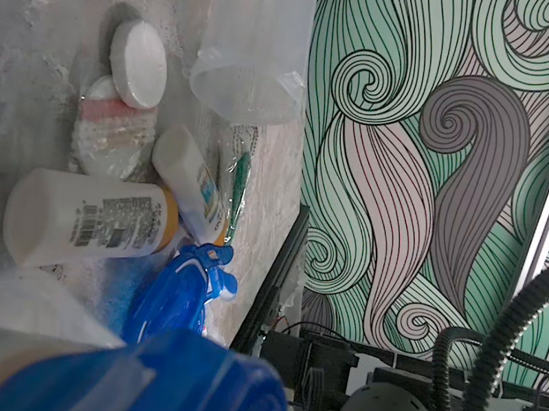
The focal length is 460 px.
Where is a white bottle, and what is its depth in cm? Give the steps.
Pixel: (71, 216)
Edge pixels: (90, 176), (90, 256)
Apparent span = 256 - 176 = 80 px
Physical span: about 3.5 cm
Distance = focal length * physical span / apparent span = 460 * 3.5 / 80 = 20.1 cm
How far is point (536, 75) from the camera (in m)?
0.69
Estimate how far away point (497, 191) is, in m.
0.78
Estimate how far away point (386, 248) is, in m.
0.88
